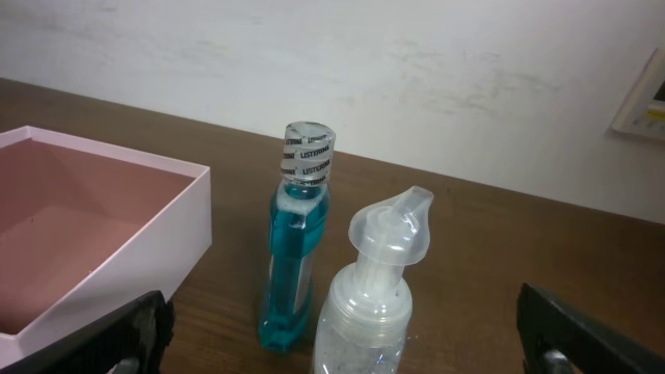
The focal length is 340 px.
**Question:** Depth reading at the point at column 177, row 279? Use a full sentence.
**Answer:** Seen from the camera, the point at column 177, row 279 lies at a depth of 298 mm.

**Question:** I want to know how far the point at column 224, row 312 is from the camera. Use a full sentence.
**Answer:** The estimated depth of the point at column 224, row 312 from the camera is 289 mm.

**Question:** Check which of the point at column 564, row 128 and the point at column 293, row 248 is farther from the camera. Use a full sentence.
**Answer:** Of the point at column 564, row 128 and the point at column 293, row 248, the one sitting further away is the point at column 564, row 128.

